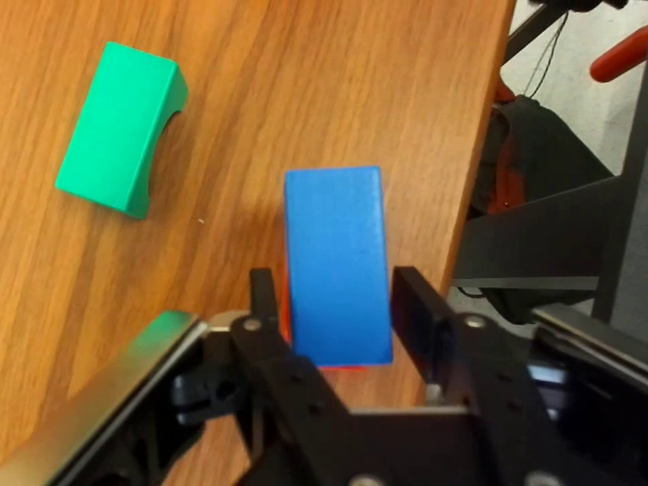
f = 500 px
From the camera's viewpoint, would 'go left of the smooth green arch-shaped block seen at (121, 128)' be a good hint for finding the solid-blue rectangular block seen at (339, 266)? No
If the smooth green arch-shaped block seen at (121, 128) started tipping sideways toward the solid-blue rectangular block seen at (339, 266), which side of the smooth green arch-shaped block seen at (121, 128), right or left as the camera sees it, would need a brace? Right
